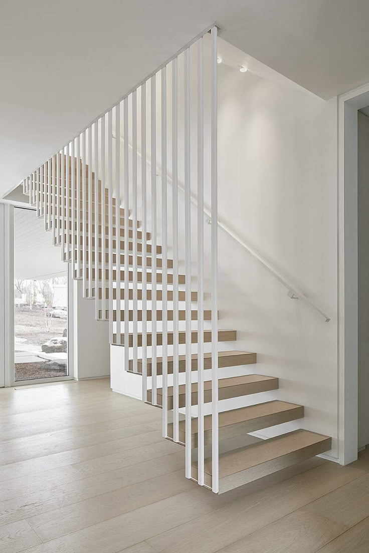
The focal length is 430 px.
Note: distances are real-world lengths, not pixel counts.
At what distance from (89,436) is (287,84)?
124 inches

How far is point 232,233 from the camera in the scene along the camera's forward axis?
376 centimetres

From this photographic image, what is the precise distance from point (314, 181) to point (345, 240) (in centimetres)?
54

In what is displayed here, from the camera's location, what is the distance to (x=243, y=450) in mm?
2678

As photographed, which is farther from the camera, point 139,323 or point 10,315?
point 10,315

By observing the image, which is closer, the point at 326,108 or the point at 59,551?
the point at 59,551

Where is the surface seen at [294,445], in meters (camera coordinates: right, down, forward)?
(0.73, 1.12, 2.83)

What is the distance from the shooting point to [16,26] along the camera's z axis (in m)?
2.30

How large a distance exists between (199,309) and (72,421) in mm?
2268

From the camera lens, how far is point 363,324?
3232 millimetres

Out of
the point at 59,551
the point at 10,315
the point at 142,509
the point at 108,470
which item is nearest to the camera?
the point at 59,551

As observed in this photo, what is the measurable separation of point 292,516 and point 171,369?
1153 mm

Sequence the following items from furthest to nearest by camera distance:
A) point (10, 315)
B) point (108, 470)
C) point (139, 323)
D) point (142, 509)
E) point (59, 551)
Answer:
point (10, 315) > point (139, 323) > point (108, 470) > point (142, 509) > point (59, 551)

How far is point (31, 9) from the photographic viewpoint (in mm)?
2154

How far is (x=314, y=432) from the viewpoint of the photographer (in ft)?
10.2

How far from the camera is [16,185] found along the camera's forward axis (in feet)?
16.9

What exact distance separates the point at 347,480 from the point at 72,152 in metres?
3.47

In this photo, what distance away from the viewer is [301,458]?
8.95 feet

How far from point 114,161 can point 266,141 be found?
272 cm

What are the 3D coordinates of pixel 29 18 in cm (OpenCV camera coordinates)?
(-81, -135, 223)

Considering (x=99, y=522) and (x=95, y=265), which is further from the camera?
(x=95, y=265)

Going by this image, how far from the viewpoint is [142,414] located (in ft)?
13.7

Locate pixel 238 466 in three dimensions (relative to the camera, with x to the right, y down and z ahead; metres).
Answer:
(0.31, 1.07, 2.40)
